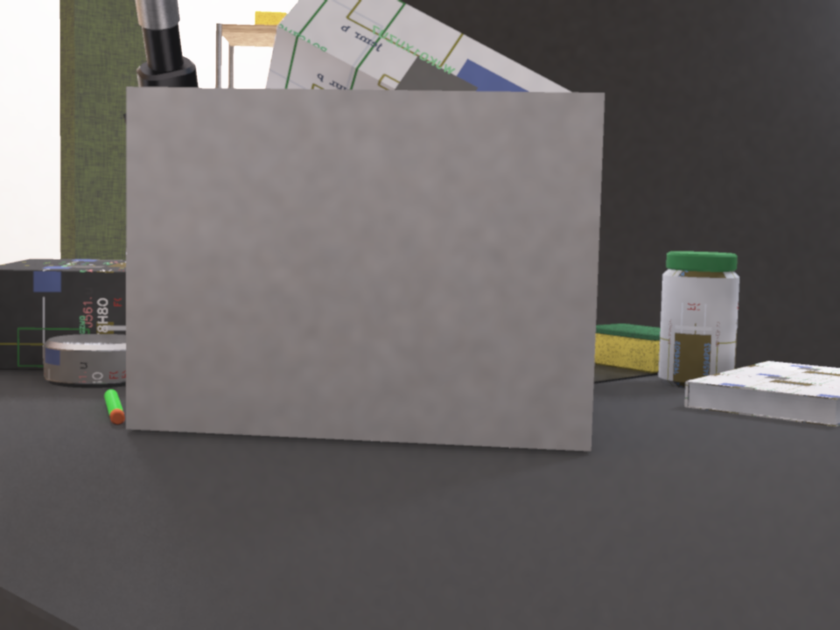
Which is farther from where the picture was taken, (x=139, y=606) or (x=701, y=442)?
(x=701, y=442)

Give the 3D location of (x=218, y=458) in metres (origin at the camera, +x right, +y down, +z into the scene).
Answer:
(-0.119, 0.085, 0.697)

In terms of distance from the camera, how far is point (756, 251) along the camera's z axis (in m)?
1.418

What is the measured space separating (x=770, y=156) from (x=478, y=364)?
795mm

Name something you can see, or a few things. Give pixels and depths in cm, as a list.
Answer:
- jar (698, 316): 100.6 cm
- book (771, 392): 88.1 cm

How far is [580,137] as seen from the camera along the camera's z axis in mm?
717

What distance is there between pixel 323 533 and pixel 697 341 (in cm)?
54.9

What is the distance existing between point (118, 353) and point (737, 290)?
1.719 feet

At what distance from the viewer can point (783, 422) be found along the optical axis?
2.838 ft

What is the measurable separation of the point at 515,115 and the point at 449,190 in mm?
61

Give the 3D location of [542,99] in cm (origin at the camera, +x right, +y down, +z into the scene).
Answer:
(7.4, -13.1, 71.7)

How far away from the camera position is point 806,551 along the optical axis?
20.96 inches

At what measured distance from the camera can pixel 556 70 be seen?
161.9 centimetres

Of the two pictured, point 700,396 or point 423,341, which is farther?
point 700,396

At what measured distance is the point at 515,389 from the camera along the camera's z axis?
28.93 inches

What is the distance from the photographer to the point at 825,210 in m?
1.354

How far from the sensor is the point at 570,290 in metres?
0.725

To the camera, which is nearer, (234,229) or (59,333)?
(234,229)
